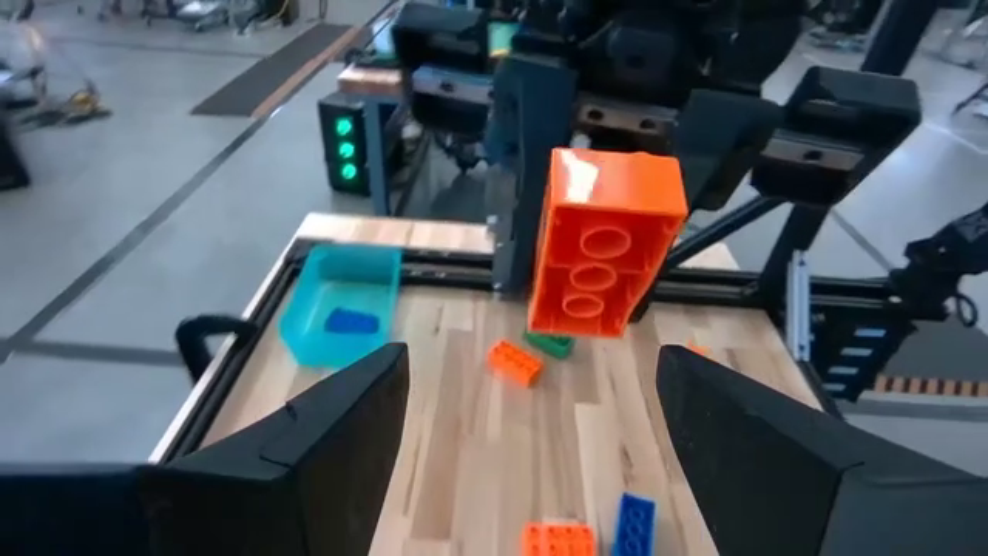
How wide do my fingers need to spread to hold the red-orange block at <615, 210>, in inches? Something like 1.2 in.
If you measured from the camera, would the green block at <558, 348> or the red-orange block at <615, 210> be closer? Closer: the red-orange block
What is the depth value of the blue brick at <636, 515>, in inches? About 18.6 in from the camera.
